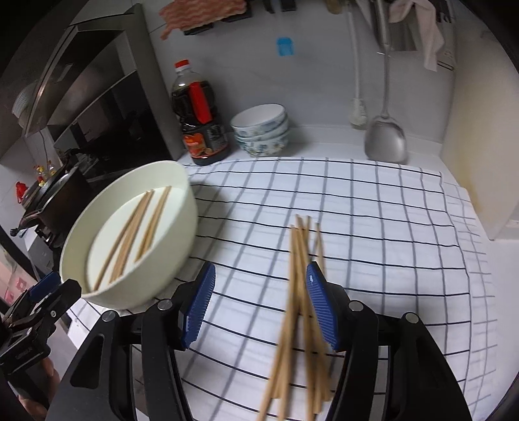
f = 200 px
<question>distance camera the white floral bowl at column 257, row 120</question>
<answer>35.8 centimetres</answer>
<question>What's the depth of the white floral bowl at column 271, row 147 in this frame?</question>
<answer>37.3 centimetres</answer>
